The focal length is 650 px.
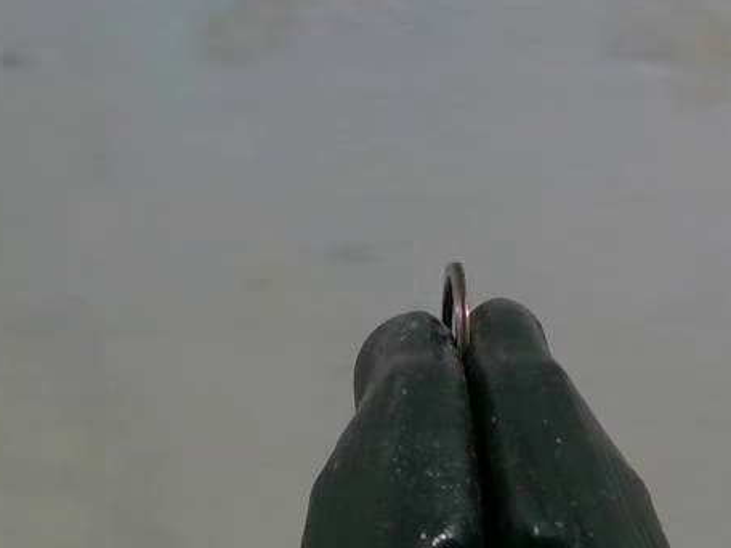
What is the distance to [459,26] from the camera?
0.422 meters

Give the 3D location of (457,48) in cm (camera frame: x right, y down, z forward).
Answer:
(6.0, -14.7, 42.8)

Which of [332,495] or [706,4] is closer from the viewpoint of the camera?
[332,495]

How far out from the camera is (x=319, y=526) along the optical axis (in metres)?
0.059

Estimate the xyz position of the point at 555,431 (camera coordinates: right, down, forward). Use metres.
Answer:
(0.019, 0.016, 0.064)

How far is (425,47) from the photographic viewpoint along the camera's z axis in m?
0.433

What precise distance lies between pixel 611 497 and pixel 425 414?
0.065 feet

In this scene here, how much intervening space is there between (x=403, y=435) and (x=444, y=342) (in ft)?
0.074

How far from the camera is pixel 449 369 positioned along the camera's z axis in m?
0.075

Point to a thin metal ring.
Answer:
[456, 298]

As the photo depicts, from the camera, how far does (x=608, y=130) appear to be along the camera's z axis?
42.5 centimetres

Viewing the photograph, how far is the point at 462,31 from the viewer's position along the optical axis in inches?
16.64

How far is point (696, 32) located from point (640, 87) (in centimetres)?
4.3

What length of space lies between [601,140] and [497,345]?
389 mm

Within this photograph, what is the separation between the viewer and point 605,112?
42.1cm

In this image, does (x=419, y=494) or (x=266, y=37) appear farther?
(x=266, y=37)

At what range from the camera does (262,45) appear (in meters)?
0.462
